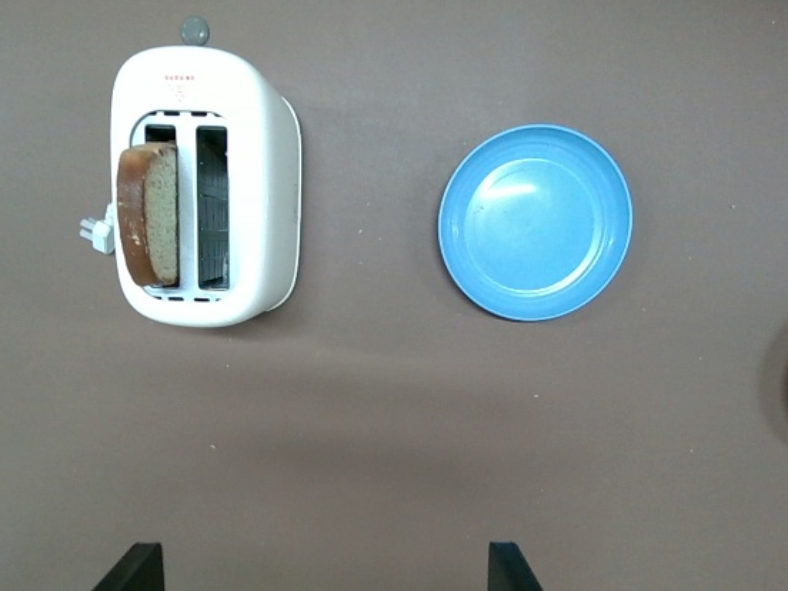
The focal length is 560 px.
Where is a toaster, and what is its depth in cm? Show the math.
Pixel: (201, 183)
Edges: (187, 326), (199, 46)
Size in pixels = sqrt((199 - 187)**2 + (326 - 46)**2) = 280 px
True size ~ 22.0 cm
Depth = focal length * true size / size in pixels = 560 * 22.0 / 280 = 44.0 cm
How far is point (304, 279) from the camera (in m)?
0.61
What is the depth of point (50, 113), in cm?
59.1
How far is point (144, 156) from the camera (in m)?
0.39
